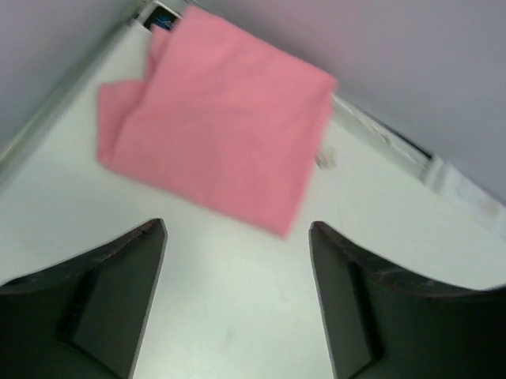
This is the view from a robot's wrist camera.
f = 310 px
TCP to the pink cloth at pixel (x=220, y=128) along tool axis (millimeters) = 184
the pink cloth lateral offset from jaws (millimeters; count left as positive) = +25
